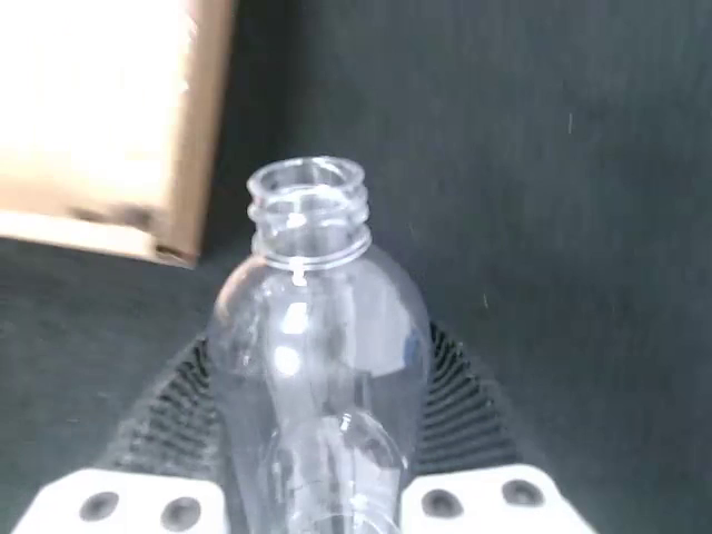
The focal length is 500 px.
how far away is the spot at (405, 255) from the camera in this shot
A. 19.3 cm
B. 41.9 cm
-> A.
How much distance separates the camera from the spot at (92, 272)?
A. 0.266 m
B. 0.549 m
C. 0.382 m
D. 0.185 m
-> D.
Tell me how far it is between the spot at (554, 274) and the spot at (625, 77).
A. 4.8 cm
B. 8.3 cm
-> B.
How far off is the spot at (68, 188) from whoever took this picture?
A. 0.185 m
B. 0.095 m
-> A.
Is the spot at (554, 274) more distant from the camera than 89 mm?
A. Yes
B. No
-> A.
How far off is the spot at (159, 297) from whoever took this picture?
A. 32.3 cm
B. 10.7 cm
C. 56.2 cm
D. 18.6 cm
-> D.
